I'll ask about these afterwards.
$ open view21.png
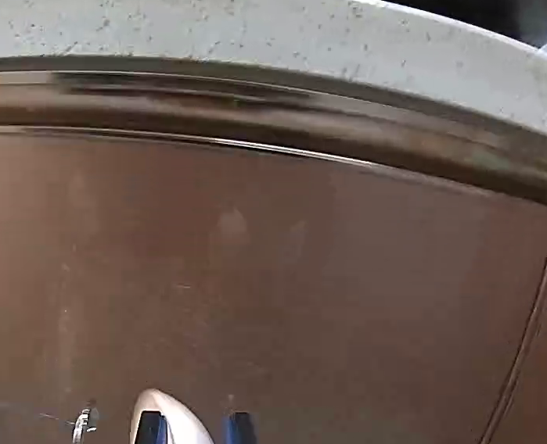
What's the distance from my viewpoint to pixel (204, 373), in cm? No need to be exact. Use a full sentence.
The range from the camera to pixel (204, 373) is 26 centimeters.

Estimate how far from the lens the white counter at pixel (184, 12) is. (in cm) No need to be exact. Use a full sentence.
Measured from the camera, the white counter at pixel (184, 12) is 21 centimeters away.

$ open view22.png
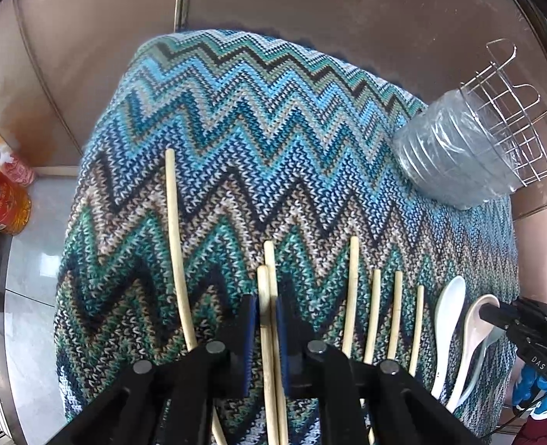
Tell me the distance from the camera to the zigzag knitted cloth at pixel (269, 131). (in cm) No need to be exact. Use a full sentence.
The zigzag knitted cloth at pixel (269, 131) appears at a camera distance of 16 centimeters.

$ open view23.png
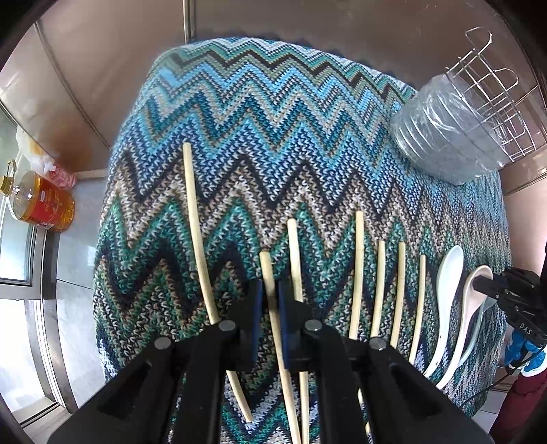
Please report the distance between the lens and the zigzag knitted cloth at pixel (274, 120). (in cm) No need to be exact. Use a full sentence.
The camera is separated from the zigzag knitted cloth at pixel (274, 120) by 15 centimeters.

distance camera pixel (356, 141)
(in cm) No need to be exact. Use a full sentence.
Pixel (356, 141) sits 16 centimeters from the camera.

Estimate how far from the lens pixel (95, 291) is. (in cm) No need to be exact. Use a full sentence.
Along the camera's viewing axis, pixel (95, 291) is 10 centimeters out.

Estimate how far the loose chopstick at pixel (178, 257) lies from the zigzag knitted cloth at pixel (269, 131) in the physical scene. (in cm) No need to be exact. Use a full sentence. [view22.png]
Between the zigzag knitted cloth at pixel (269, 131) and the loose chopstick at pixel (178, 257), the distance is 11 centimeters.

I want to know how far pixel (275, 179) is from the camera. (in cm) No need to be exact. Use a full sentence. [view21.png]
The distance from the camera to pixel (275, 179) is 24 centimeters.

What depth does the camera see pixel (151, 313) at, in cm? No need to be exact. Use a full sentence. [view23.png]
Pixel (151, 313) is at a depth of 11 centimeters.

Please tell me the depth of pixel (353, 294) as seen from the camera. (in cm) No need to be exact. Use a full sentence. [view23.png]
The camera is separated from pixel (353, 294) by 13 centimeters.

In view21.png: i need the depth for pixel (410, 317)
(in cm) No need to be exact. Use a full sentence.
From where the picture was taken, pixel (410, 317) is about 26 centimeters away.

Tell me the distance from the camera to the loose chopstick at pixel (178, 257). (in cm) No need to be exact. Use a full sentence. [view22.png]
The z-distance from the camera to the loose chopstick at pixel (178, 257) is 11 centimeters.

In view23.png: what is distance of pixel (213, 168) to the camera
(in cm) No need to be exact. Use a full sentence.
From where the picture was taken, pixel (213, 168) is about 13 centimeters away.

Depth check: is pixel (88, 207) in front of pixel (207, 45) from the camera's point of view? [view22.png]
yes

